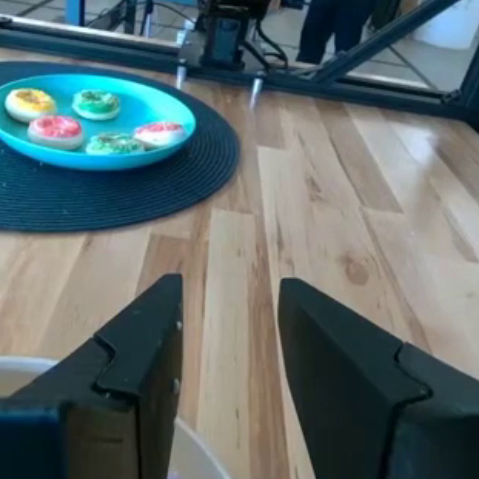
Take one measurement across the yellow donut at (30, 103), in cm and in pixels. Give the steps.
Actual size: about 4.9 cm
Edges: (5, 106), (56, 106)
Size in pixels = 56 - 5 = 51 px
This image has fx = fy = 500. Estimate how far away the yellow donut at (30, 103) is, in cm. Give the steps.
Depth = focal length * actual size / size in pixels = 500 * 4.9 / 51 = 48.0 cm
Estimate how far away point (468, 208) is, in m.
0.49
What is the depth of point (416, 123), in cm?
68.9
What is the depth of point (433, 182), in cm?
52.8
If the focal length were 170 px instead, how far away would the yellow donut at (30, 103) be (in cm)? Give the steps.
Depth = focal length * actual size / size in pixels = 170 * 4.9 / 51 = 16.3 cm
